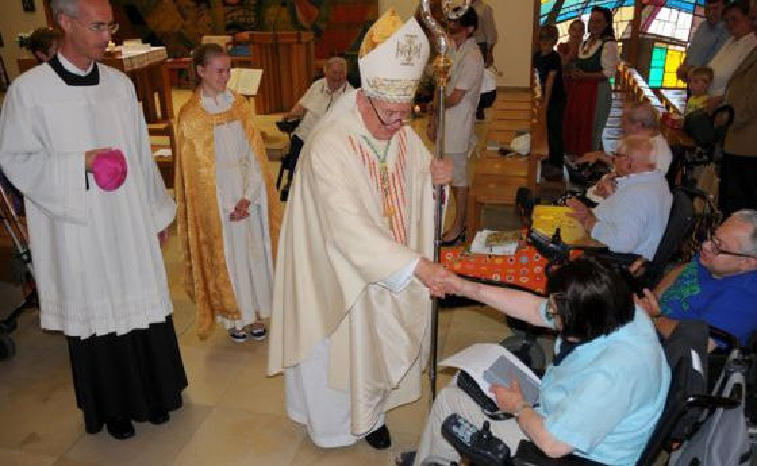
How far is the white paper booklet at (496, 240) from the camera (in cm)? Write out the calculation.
Edge pixels: (472, 241), (520, 243)
Physical size ~ 24.5 cm
Apparent size = sqrt((520 - 472)**2 + (243 - 241)**2) = 48 px
Focal length ~ 630 px
Depth = focal length * physical size / apparent size = 630 * 24.5 / 48 = 321.6 cm
